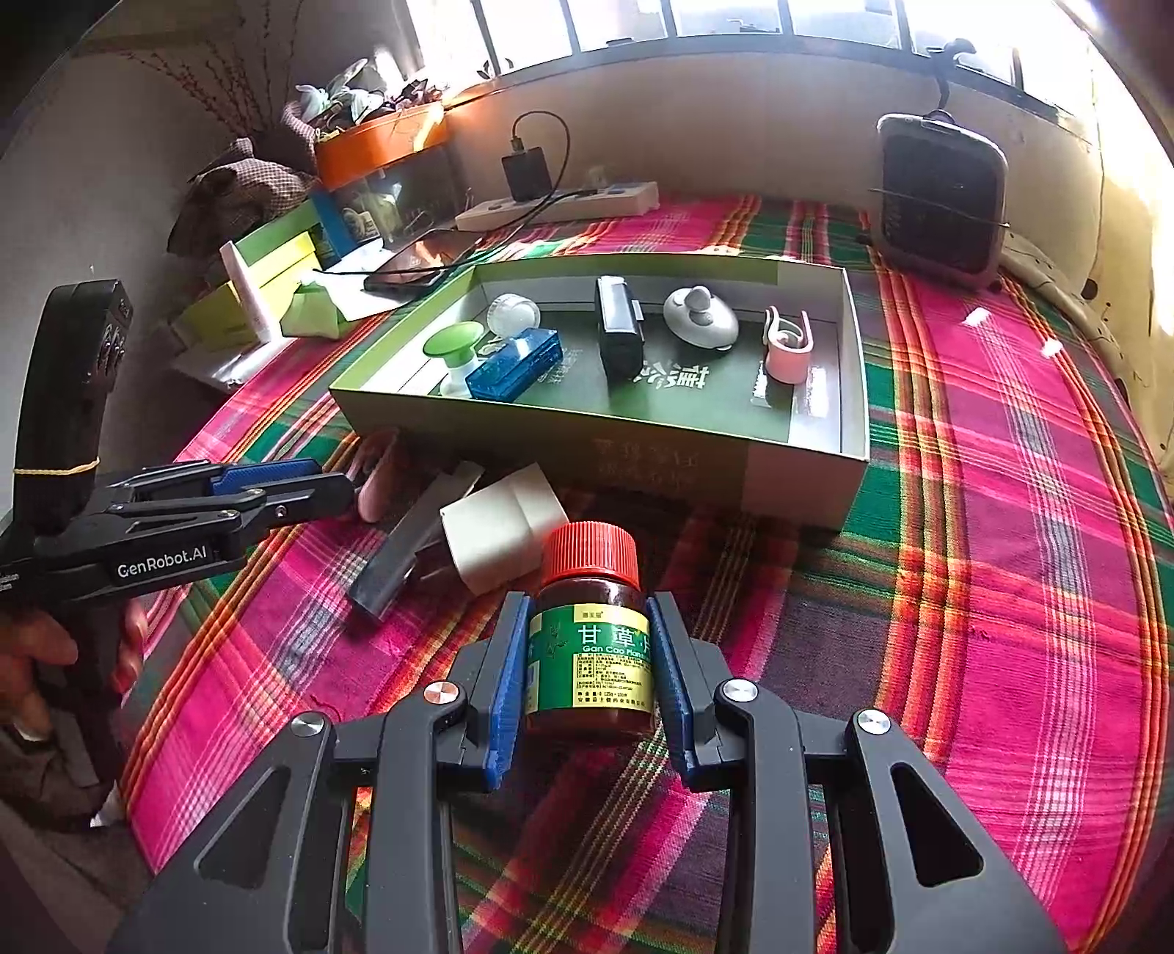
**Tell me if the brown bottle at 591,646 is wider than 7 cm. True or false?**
false

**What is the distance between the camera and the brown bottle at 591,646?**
9 cm

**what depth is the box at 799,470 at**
13 cm

